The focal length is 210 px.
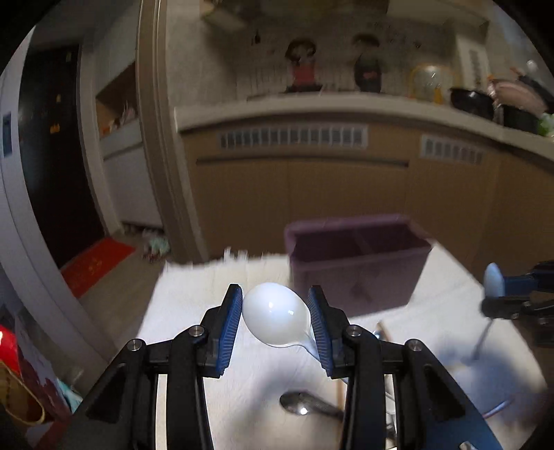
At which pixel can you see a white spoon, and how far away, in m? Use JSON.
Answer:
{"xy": [274, 317], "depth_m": 0.101}

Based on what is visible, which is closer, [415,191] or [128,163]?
[415,191]

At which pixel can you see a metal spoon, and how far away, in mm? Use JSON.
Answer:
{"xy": [305, 405], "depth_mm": 169}

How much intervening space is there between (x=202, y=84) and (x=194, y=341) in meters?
1.241

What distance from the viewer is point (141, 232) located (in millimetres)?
1723

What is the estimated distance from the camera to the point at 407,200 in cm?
66.7

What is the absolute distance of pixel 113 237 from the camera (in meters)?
1.698

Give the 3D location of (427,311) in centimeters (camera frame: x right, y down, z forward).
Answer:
(22.9, 11.4, 24.9)

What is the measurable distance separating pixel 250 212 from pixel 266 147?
30.3 cm

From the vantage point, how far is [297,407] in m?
0.168

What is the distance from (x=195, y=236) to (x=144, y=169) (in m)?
0.737

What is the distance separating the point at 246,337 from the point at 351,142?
26.30 inches

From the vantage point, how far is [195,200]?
1.028 metres

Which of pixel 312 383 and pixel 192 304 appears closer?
pixel 312 383

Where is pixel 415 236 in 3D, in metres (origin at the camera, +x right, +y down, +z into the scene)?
(0.193, 0.001, 0.251)

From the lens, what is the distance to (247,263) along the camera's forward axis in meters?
0.392

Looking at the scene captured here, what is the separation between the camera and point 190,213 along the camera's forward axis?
1020 millimetres

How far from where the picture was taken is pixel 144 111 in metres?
0.711

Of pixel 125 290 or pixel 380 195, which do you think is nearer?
pixel 380 195
